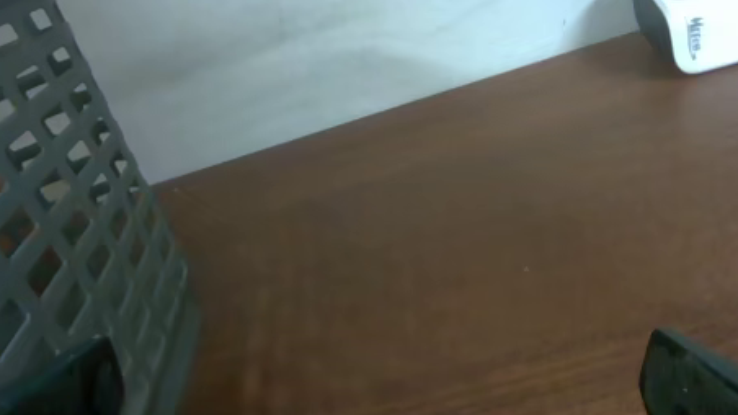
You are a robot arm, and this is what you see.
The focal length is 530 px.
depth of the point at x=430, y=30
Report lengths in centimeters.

57.6 cm

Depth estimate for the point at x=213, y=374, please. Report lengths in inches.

14.5 in

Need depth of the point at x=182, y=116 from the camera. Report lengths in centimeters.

65.1 cm

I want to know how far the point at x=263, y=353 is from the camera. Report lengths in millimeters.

367 mm

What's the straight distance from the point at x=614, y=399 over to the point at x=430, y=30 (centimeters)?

43.6 cm

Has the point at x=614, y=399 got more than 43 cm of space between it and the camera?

nope

